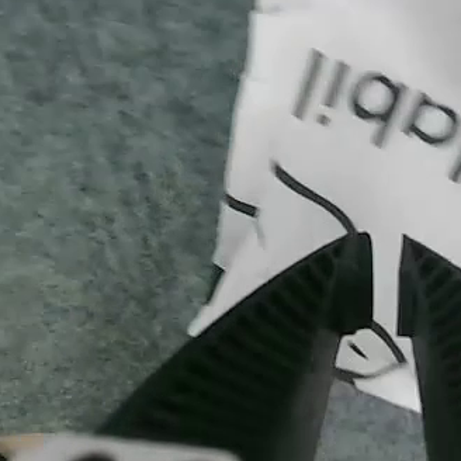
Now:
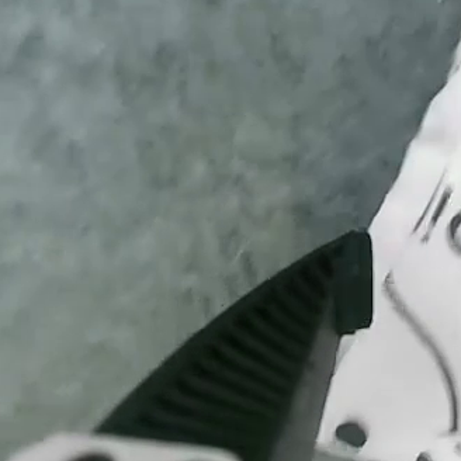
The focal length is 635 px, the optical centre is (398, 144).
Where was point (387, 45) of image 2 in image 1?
out of view
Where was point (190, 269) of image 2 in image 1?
[87, 186]
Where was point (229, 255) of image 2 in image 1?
[121, 166]
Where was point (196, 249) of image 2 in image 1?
[88, 164]
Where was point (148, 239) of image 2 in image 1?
[40, 160]
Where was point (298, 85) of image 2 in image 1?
out of view
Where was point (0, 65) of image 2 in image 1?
out of view
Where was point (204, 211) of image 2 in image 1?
[87, 122]
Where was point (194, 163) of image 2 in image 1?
[66, 72]
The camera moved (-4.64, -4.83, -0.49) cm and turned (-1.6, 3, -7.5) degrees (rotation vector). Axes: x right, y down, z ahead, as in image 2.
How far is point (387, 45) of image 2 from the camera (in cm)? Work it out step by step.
Match in image 1: out of view, so can't triangulate
Depth ≈ 18.3 cm
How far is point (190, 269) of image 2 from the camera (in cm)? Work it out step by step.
Match in image 1: (87, 186)
Lens distortion: small
With the camera's turn undone = (87, 186) rotated by (1.6, -3, 7.5) degrees = (43, 125)
Shift in x = 43 − 190 = -147 px
Pixels from centre = 43 − 398 = -355 px
Depth = (focal length × move right − pixels from centre × move ahead) ÷ shift = (635 × (-4.64) − (-355) × (-0.49)) ÷ (-147) = (-2946.4 − 173.95) ÷ (-147) = -3120.35 ÷ (-147) = 21.2 cm
